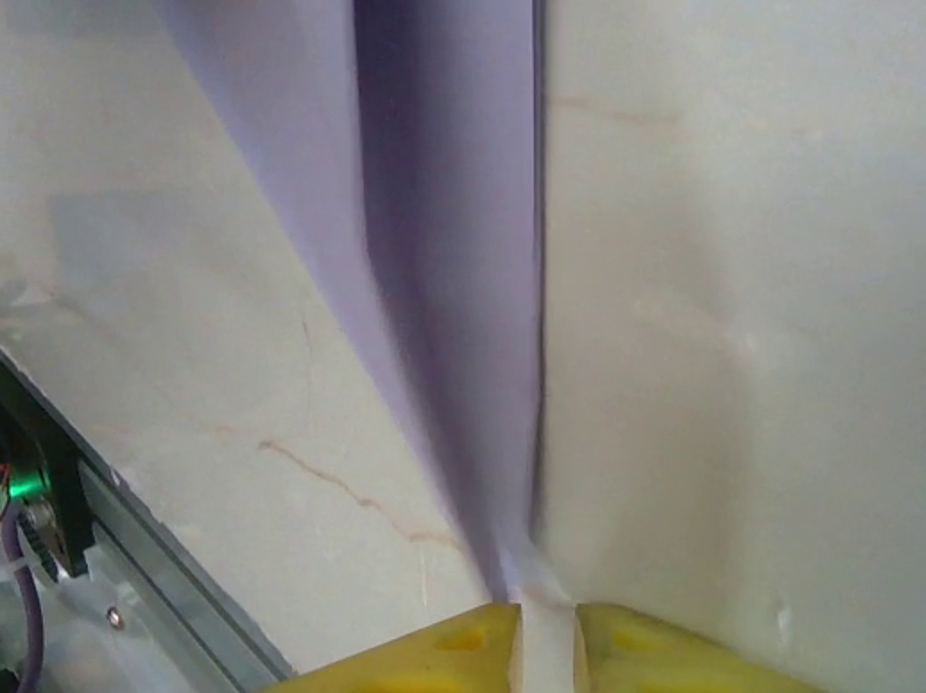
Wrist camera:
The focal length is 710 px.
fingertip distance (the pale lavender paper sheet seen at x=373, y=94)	7.6cm
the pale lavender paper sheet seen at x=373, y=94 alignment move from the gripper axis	2.3cm to the left, 6.5cm up
